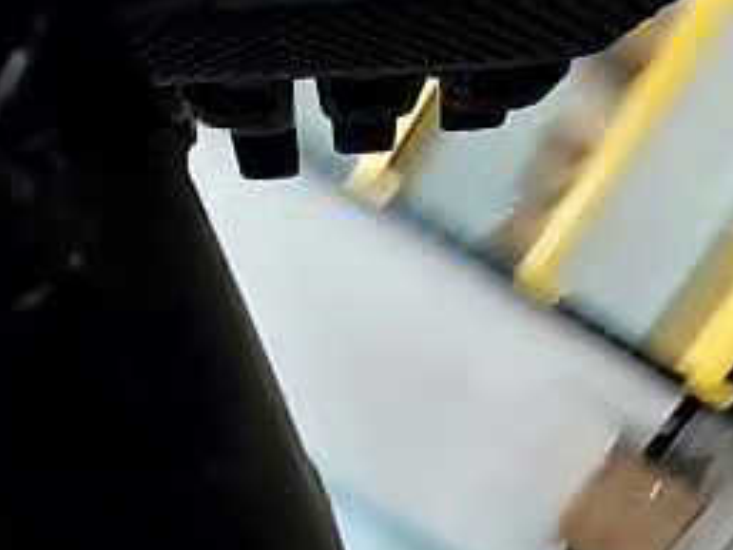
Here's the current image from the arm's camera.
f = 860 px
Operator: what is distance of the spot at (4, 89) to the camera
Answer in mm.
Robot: 49 millimeters.
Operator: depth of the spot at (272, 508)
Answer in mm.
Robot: 62 millimeters.
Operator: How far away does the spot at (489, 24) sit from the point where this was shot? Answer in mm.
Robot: 73 millimeters.
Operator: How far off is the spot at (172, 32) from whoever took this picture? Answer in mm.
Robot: 67 millimeters.
